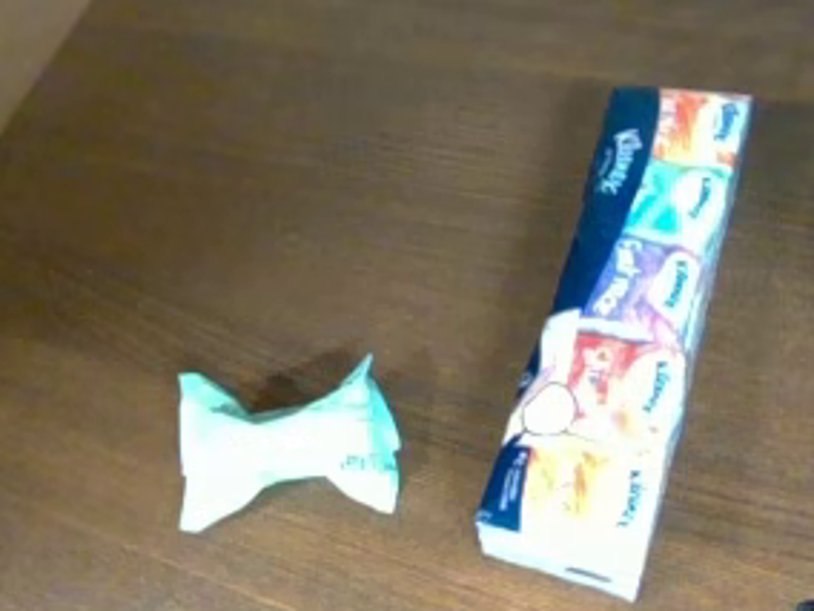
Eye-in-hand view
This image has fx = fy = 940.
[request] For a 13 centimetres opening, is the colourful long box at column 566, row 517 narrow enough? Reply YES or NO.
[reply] YES.
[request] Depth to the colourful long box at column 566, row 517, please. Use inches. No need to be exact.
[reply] 16
